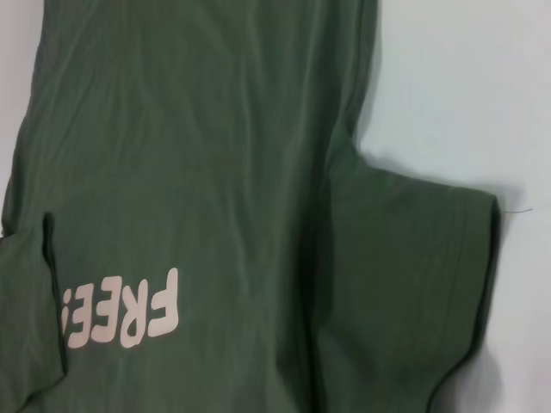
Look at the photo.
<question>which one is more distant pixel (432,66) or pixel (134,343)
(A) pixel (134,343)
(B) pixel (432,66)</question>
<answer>A</answer>
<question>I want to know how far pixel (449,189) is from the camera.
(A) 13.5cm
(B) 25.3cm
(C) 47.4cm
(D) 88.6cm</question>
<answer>B</answer>
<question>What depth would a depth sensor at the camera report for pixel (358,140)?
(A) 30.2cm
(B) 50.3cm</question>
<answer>A</answer>
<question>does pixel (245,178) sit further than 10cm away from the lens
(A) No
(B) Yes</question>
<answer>B</answer>
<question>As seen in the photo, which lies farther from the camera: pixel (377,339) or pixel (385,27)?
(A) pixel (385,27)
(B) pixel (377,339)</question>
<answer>A</answer>
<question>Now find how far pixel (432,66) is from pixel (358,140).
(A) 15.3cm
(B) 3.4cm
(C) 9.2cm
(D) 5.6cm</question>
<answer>D</answer>
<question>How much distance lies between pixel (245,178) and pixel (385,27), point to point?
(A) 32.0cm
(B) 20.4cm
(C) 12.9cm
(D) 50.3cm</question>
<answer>C</answer>
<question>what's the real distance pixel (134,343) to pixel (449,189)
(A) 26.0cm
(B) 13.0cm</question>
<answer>A</answer>
